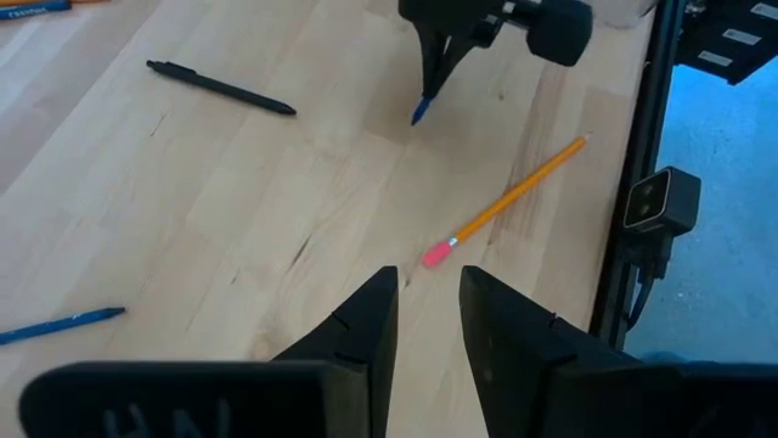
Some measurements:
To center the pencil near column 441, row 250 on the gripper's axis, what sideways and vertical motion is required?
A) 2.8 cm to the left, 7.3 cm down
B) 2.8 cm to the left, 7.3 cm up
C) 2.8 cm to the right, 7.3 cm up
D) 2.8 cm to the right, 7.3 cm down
D) 2.8 cm to the right, 7.3 cm down
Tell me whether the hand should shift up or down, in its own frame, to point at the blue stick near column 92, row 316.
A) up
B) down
B) down
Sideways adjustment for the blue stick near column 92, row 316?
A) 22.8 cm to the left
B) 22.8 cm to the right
A) 22.8 cm to the left
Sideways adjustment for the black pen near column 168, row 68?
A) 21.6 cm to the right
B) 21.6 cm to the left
B) 21.6 cm to the left
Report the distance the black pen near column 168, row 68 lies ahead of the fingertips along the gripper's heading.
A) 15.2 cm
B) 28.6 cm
B) 28.6 cm
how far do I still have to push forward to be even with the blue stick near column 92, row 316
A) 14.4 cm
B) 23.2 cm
A) 14.4 cm
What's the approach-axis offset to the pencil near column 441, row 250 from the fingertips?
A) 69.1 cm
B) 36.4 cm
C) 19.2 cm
C) 19.2 cm
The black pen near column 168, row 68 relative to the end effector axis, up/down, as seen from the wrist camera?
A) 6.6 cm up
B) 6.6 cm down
A) 6.6 cm up
